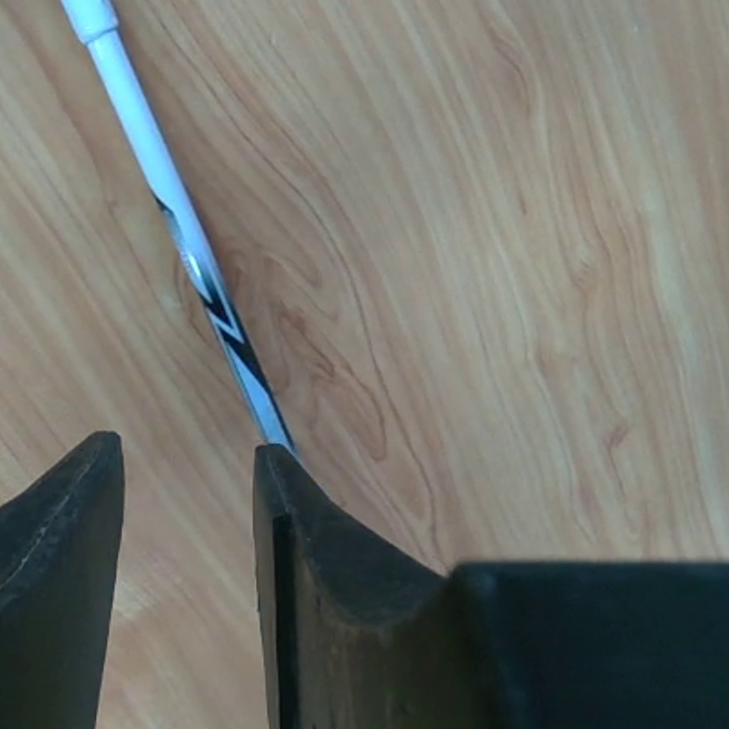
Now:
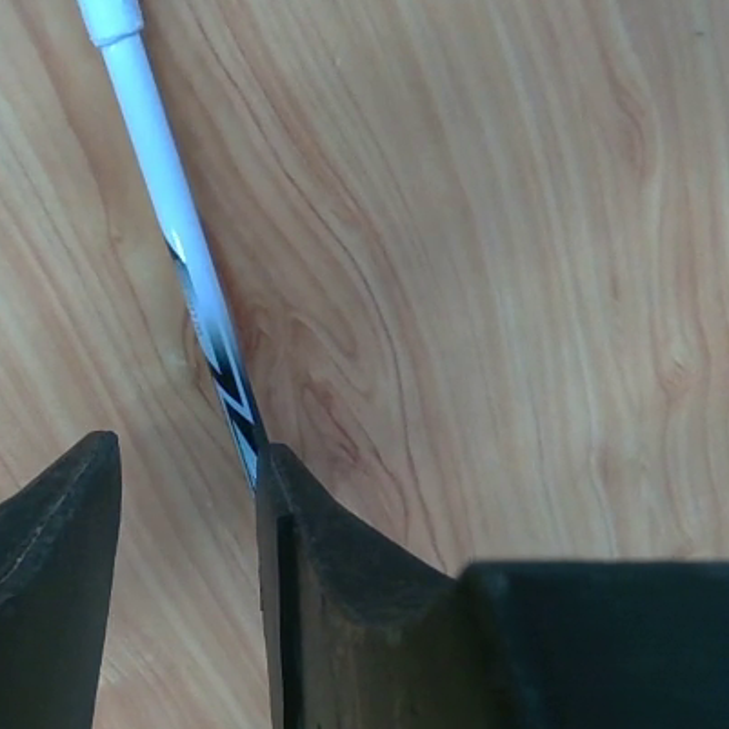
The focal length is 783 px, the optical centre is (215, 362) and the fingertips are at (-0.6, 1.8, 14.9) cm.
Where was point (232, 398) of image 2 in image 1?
[224, 325]
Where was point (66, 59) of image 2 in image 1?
[58, 58]
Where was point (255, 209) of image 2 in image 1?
[222, 168]
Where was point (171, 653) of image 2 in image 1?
[197, 574]
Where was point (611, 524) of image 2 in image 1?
[556, 413]
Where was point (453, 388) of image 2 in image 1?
[404, 303]
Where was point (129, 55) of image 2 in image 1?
[111, 48]
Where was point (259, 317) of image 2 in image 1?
[235, 258]
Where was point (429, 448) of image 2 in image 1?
[392, 358]
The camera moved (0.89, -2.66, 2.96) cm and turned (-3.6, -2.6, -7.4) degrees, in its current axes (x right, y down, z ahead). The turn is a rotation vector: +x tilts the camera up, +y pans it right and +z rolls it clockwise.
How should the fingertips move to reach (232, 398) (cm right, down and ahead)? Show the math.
In image 1: (224, 325)
Lens distortion: small
With the camera's turn undone = (224, 325) rotated by (3.6, 2.6, 7.4) degrees = (268, 279)
Shift in y = 279 - 398 = -119 px
Pixels from centre = 279 - 362 = -83 px
Depth = (focal length * move down - pixels from centre * move ahead) / shift = (783 * (-2.66) - (-83) * 2.96) / (-119) = (-2082.78 - (-245.68)) / (-119) = -1837.1 / (-119) = 15.4 cm
Right of the camera = (x - centre x) * depth / focal length = (232 - 215) * 15.4 / 783 = 0.3 cm
Down from the camera = (y - centre y) * depth / focal length = (398 - 362) * 15.4 / 783 = 0.7 cm
From the fingertips = (right, down, depth) - fingertips = (0.3, 0.7, 15.4) - (-0.6, 1.8, 14.9) = (0.9, -1.1, 0.5) cm
Between the fingers? maybe
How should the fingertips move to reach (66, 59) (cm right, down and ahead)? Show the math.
In image 1: (58, 58)
Lens distortion: small
With the camera's turn undone = (58, 58) rotated by (3.6, 2.6, 7.4) degrees = (135, -14)
Shift in y = -14 - 59 = -73 px
Pixels from centre = -14 - 362 = -376 px
Depth = (focal length * move down - pixels from centre * move ahead) / shift = (783 * (-2.66) - (-376) * 2.96) / (-73) = (-2082.78 - (-1112.96)) / (-73) = -969.82 / (-73) = 13.3 cm
Right of the camera = (x - centre x) * depth / focal length = (66 - 215) * 13.3 / 783 = -2.5 cm
Down from the camera = (y - centre y) * depth / focal length = (59 - 362) * 13.3 / 783 = -5.1 cm
From the fingertips = (right, down, depth) - fingertips = (-2.5, -5.1, 13.3) - (-0.6, 1.8, 14.9) = (-1.9, -6.9, -1.6) cm
Between the fingers? no
